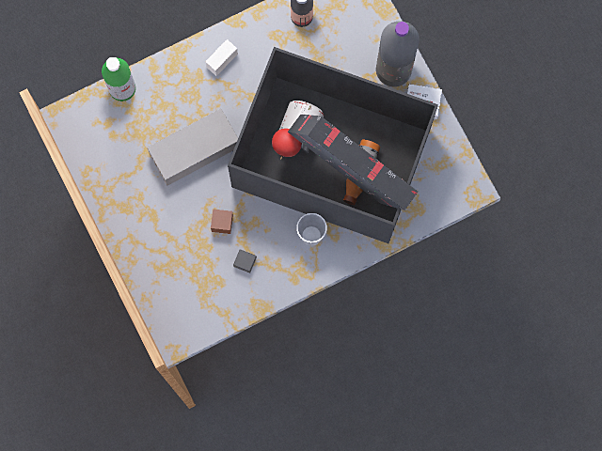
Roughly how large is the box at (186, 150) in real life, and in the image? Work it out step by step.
True size ≈ 20.1 cm
Edge pixels: (156, 167), (231, 127)
Size in the image = √((231 − 156)² + (167 − 127)²) = 85 px
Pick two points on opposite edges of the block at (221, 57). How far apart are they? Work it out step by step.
True size ≈ 8.3 cm
Edge pixels: (210, 69), (234, 45)
Size in the image = √((234 − 210)² + (69 − 45)²) = 34 px
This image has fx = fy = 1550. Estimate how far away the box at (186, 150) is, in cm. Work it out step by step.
Distance from the camera = focal length × true size ÷ size in the image = 1550 × 20.1 ÷ 85 = 366.5 cm
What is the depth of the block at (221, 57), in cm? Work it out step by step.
Distance from the camera = focal length × true size ÷ size in the image = 1550 × 8.3 ÷ 34 = 378.4 cm
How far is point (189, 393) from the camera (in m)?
4.550
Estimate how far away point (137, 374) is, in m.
4.561
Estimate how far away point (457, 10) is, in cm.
478.8
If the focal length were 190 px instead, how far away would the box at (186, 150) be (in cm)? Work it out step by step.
Distance from the camera = focal length × true size ÷ size in the image = 190 × 20.1 ÷ 85 = 44.9 cm
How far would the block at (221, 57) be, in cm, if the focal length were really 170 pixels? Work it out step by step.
Distance from the camera = focal length × true size ÷ size in the image = 170 × 8.3 ÷ 34 = 41.5 cm
